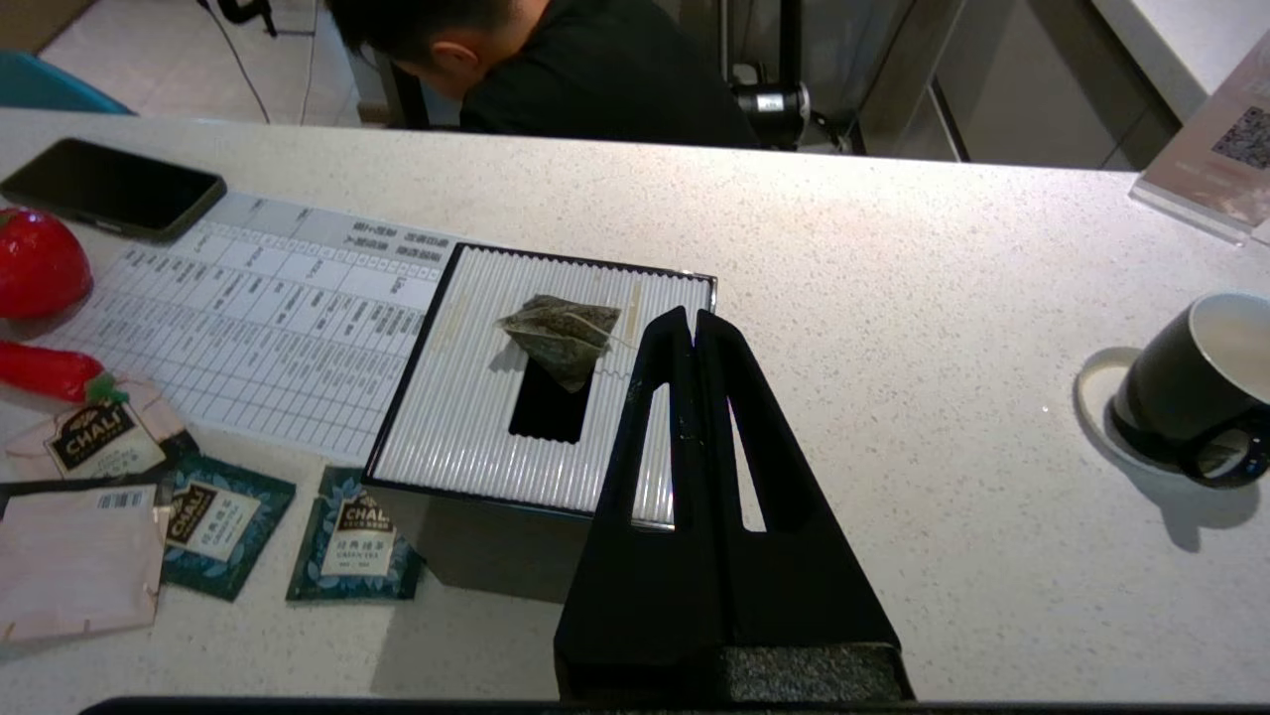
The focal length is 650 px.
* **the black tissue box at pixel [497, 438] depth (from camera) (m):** 0.271
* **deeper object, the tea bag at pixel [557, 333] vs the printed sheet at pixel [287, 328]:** printed sheet
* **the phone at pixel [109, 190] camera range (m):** 0.537
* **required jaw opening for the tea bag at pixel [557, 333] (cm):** 4.1
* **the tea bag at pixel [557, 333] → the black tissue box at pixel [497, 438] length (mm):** 53
